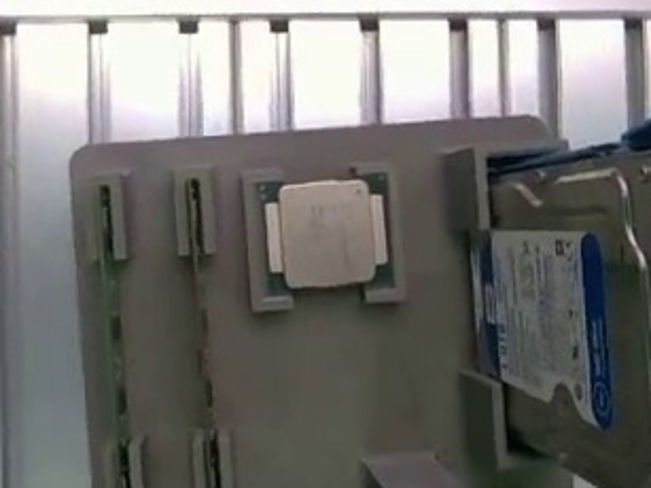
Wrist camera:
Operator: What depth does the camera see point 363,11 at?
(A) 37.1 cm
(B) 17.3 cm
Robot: A
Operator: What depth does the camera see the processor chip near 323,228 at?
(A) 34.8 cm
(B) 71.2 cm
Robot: A
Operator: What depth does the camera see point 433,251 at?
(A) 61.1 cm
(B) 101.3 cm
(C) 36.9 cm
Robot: C
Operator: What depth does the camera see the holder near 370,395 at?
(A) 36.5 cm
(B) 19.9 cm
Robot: A
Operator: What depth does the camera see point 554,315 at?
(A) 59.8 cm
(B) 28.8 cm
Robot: B
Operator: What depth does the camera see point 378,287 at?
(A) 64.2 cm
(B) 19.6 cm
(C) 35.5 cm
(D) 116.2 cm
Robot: C
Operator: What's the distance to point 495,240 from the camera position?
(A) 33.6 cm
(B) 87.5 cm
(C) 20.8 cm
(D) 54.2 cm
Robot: A
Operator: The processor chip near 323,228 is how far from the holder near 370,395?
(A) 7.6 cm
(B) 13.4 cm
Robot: A
